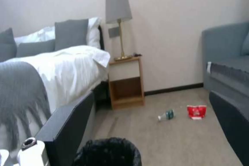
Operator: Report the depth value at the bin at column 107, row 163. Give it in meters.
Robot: 0.58m
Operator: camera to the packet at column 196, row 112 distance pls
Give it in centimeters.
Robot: 124cm
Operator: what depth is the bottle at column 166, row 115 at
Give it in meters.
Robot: 1.31m
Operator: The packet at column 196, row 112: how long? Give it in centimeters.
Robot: 15cm
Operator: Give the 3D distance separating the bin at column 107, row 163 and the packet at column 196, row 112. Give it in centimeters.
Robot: 92cm
